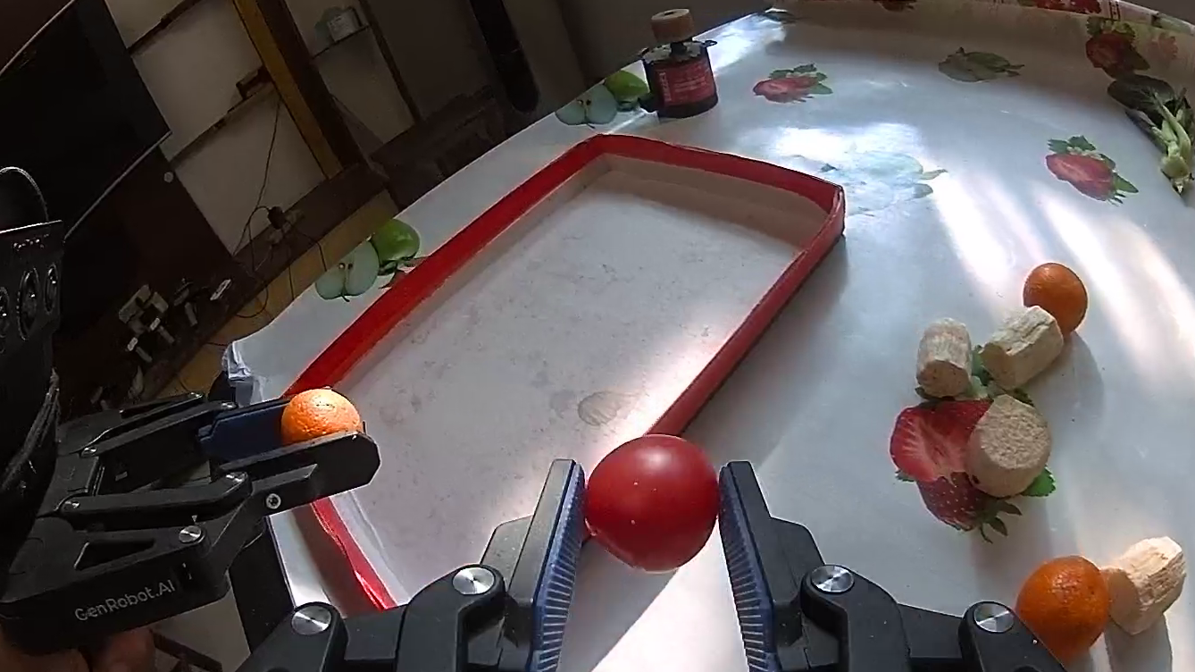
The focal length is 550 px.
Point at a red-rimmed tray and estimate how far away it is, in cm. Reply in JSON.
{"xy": [635, 262], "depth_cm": 32.2}
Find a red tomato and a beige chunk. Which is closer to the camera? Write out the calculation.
Red tomato: at (650, 508), depth ≈ 11.2 cm
Beige chunk: at (1007, 451), depth ≈ 16.2 cm
Compare the depths: 11.2 < 16.2
Closer to the camera: red tomato
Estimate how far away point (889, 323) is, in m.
0.248
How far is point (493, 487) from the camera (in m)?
0.238
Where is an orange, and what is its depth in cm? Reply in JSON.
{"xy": [1052, 286], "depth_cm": 20.0}
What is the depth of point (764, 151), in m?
0.379
